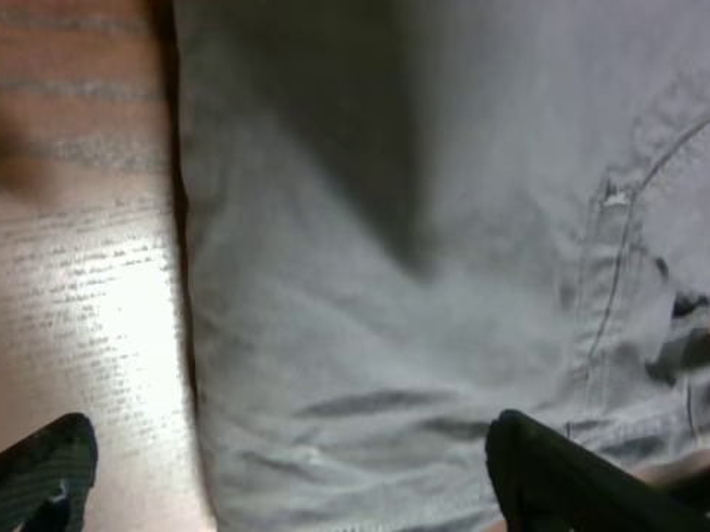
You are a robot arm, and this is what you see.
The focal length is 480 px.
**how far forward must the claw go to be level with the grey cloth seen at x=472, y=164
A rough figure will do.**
That'd be 0.09 metres.

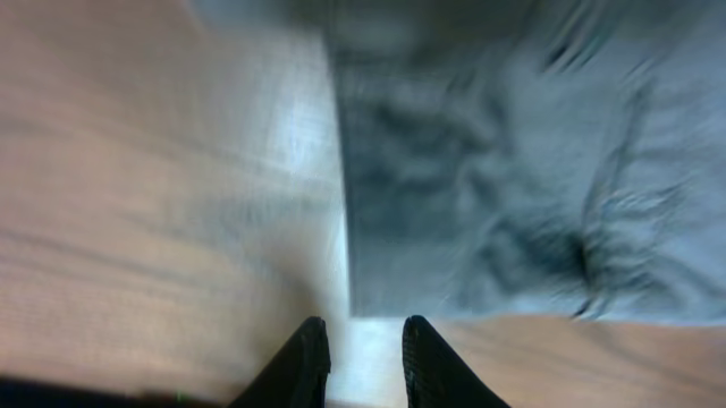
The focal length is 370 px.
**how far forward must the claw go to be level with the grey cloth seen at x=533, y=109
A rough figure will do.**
That'd be 0.07 metres.

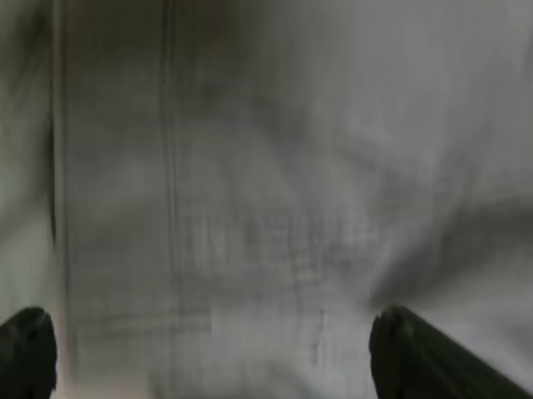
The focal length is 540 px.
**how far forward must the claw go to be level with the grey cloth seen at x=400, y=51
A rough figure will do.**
That'd be 0.20 metres.

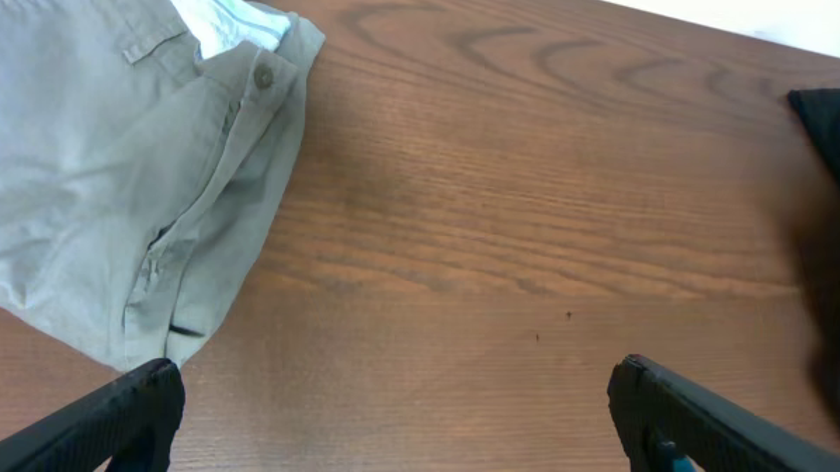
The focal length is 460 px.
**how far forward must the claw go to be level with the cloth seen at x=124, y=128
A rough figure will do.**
That'd be 0.23 metres.

